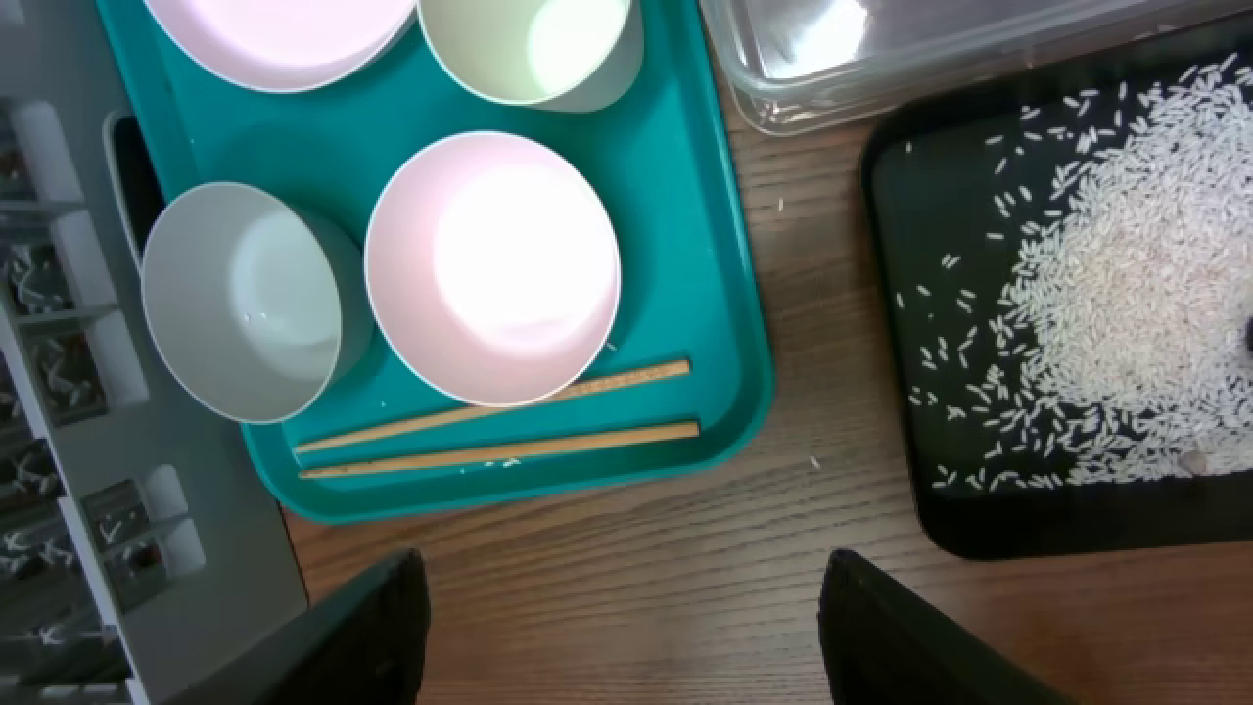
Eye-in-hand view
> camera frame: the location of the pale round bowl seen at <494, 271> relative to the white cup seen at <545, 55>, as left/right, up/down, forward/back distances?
Left: 28 mm, down: 98 mm and forward: 22 mm.
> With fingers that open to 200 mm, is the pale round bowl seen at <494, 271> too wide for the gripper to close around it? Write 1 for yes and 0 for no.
0
